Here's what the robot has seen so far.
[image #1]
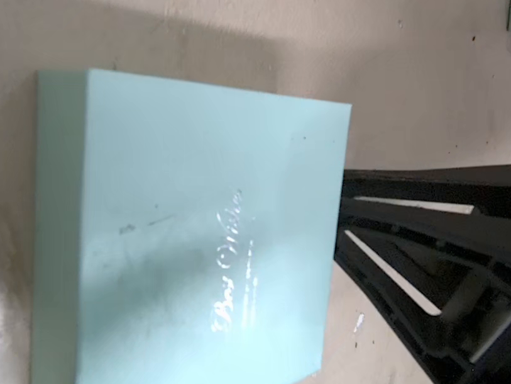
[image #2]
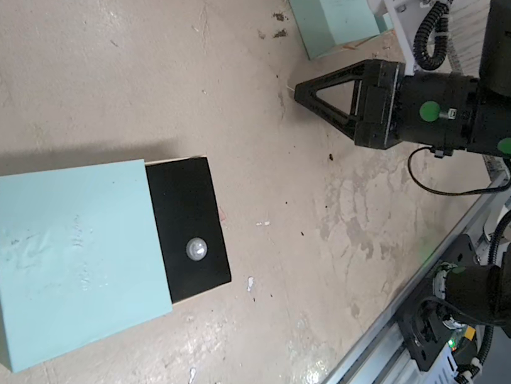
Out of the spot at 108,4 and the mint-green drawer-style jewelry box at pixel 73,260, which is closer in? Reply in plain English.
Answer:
The mint-green drawer-style jewelry box at pixel 73,260 is closer.
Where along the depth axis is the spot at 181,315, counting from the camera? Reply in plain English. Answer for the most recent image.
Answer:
I'd estimate 298 mm.
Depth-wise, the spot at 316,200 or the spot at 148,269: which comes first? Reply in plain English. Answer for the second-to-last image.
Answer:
Going with the spot at 148,269.
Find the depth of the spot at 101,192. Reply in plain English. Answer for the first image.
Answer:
It's roughly 89 mm from the lens.
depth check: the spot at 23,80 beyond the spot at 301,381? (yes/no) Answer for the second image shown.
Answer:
no
